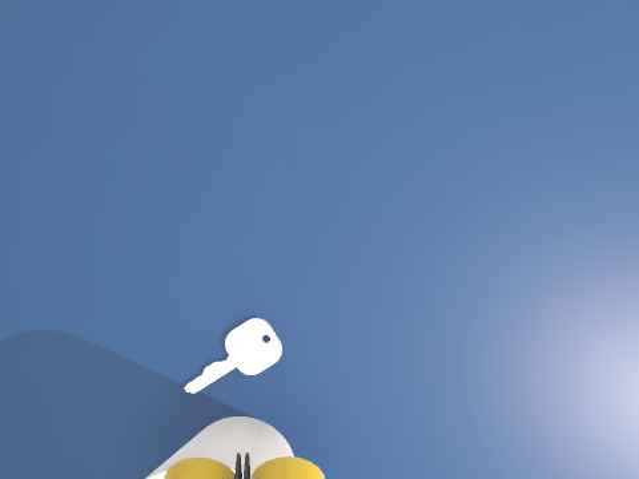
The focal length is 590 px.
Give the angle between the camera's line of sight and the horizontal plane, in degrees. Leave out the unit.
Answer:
88
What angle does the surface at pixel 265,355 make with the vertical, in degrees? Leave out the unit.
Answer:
90
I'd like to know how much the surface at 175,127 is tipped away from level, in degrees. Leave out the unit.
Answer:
0
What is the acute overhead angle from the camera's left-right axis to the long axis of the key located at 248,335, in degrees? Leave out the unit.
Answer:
33
